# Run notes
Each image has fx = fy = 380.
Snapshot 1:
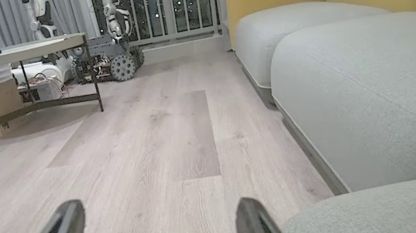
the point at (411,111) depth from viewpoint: 2.2 feet
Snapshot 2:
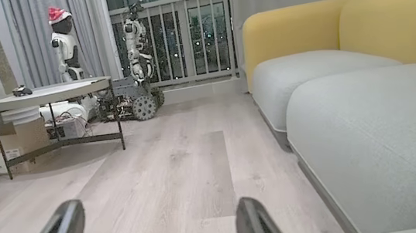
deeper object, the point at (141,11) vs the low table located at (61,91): the point at (141,11)
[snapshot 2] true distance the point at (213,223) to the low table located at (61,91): 4.5 feet
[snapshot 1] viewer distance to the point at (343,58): 3.3 feet
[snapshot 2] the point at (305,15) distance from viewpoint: 9.6 feet
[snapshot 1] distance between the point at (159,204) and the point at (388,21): 3.1 feet
